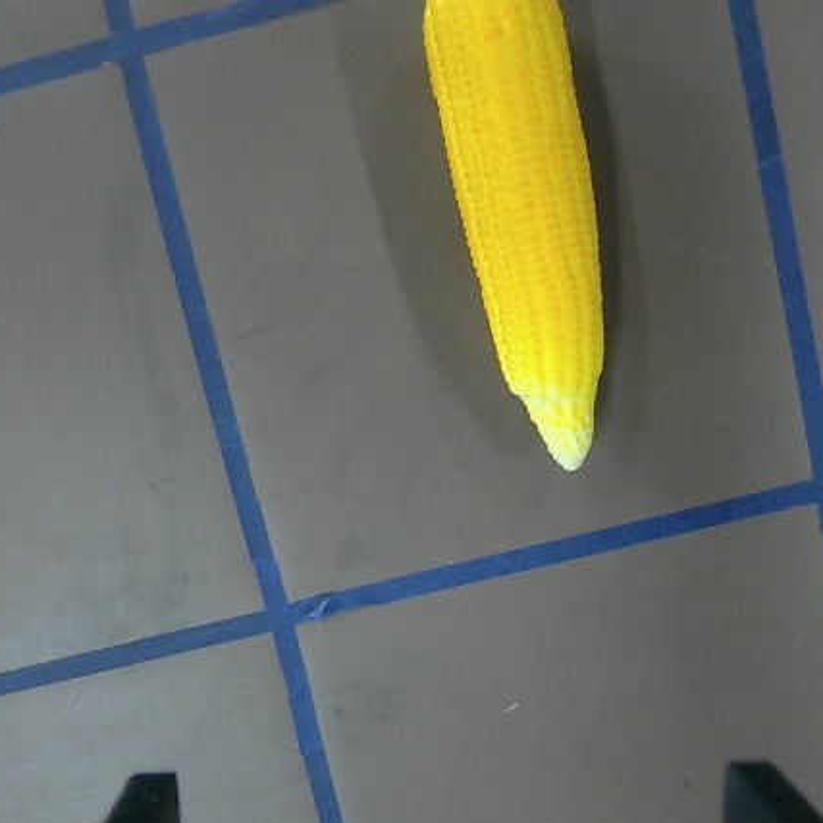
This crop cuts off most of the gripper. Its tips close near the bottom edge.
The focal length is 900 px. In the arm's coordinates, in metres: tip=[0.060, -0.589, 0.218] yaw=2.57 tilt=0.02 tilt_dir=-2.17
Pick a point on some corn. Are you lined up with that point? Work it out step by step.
Corn: pixel (498, 53)
Where the gripper would land: (412, 561)
Gap right in the image ≈ 0.031 m
Gap up in the image ≈ 0.184 m
Image right, in the arm's axes = (cos(yaw), sin(yaw)) = (cos(2.57), sin(2.57)) = (-0.841, 0.541)
Image up, in the arm's axes = (-sin(yaw), cos(yaw)) = (-0.541, -0.841)
Move = gap right × image right + gap up × image up = 0.031 × (-0.841, 0.541) + 0.184 × (-0.541, -0.841) = (-0.126, -0.138) m
Goal = tip + move = (0.060, -0.589) + (-0.126, -0.138) = (-0.066, -0.727) m
Distance to move = √((-0.126)² + (-0.138)²) = 0.187 m
Lined up (within 0.02 m)? 0.187 ≥ 0.02, so no
